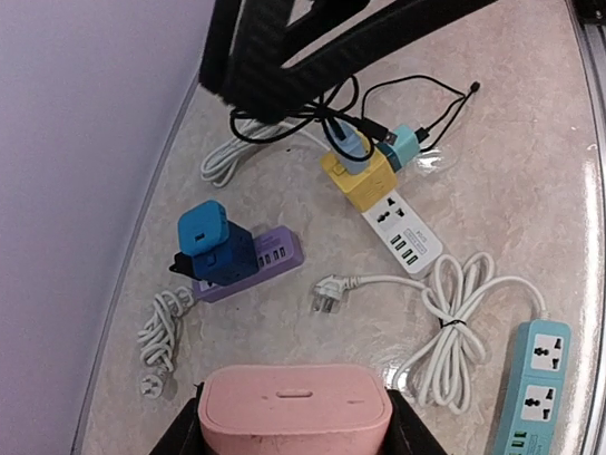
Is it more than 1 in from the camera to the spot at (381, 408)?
Yes.
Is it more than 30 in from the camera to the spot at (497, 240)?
No.
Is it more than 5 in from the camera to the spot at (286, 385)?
No.
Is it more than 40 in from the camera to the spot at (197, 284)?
No.
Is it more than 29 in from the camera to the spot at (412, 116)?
No.
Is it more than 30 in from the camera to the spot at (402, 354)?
No.
